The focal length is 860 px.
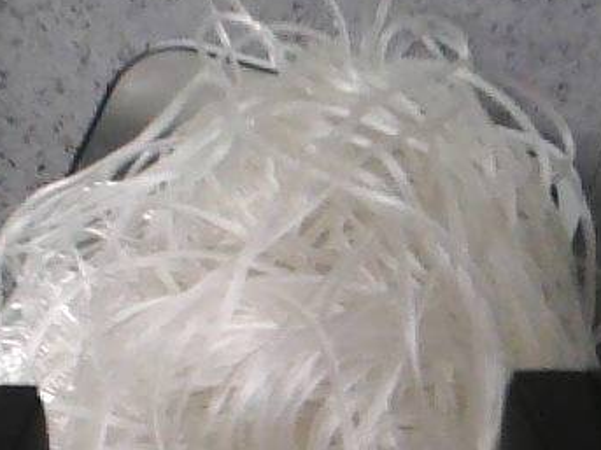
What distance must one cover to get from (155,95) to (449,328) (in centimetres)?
13.3

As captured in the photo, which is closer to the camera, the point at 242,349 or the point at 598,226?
the point at 242,349

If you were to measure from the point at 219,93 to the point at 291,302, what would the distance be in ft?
0.35

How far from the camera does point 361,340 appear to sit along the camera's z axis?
0.521ft

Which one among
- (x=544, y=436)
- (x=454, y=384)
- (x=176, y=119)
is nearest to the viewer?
(x=544, y=436)

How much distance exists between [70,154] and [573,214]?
16.5 centimetres

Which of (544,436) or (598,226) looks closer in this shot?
(544,436)

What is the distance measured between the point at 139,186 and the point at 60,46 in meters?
0.14

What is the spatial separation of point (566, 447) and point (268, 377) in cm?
7.3

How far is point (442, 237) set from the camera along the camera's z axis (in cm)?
16.5

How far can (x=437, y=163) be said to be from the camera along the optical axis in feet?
0.59

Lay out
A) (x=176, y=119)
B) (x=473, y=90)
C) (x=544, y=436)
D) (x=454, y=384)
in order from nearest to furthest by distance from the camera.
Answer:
(x=544, y=436) < (x=454, y=384) < (x=176, y=119) < (x=473, y=90)

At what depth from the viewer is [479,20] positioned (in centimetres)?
29.1

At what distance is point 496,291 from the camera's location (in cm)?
17.1

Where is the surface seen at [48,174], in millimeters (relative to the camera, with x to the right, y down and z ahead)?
(-88, -18, 296)

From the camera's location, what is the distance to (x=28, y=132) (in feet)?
0.99

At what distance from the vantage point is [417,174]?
6.98 inches

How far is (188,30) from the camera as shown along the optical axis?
0.30 meters

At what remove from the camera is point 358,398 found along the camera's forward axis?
15.6 cm

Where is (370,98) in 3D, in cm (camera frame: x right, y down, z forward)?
(1.5, -2.7, 18.2)

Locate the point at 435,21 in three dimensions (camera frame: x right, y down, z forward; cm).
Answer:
(4.5, -6.8, 29.1)

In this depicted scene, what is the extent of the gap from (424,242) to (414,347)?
0.02 m

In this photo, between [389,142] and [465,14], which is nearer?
[389,142]
